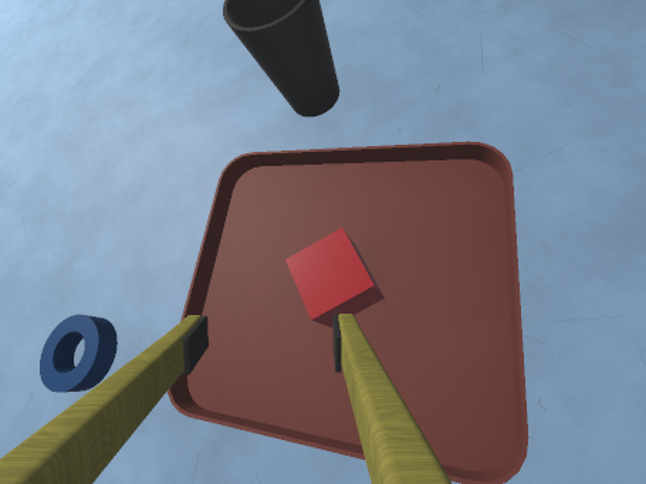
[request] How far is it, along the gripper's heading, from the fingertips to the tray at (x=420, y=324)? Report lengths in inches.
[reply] 2.5
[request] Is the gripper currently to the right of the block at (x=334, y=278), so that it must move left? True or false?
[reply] false
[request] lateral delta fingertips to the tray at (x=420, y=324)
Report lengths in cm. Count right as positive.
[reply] +8.9
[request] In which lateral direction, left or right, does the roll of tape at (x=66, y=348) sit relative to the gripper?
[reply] left
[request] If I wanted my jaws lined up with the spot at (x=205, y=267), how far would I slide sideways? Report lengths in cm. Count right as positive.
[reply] -6.8
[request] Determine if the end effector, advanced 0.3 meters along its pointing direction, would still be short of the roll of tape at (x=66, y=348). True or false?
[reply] false
